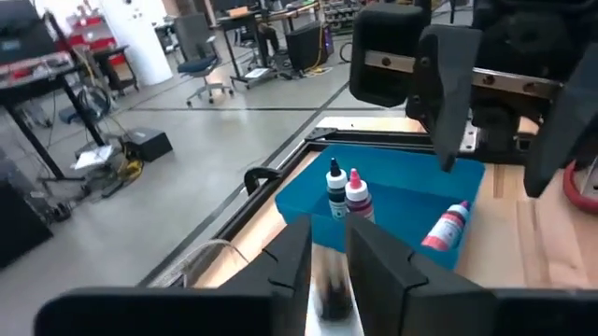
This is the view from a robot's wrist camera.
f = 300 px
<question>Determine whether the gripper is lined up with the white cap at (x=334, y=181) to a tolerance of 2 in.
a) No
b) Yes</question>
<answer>a</answer>
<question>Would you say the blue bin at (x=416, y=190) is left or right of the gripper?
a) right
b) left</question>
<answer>a</answer>
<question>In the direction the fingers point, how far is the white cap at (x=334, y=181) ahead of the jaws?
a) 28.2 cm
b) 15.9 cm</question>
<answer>a</answer>
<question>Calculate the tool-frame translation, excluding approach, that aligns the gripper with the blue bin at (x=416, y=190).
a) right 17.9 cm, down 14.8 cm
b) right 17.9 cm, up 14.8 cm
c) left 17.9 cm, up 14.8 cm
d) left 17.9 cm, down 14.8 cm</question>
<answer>a</answer>
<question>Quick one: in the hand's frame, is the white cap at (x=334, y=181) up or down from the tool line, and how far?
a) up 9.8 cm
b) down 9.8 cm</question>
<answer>b</answer>
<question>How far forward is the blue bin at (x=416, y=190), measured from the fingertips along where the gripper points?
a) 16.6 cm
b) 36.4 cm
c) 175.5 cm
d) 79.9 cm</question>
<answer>b</answer>
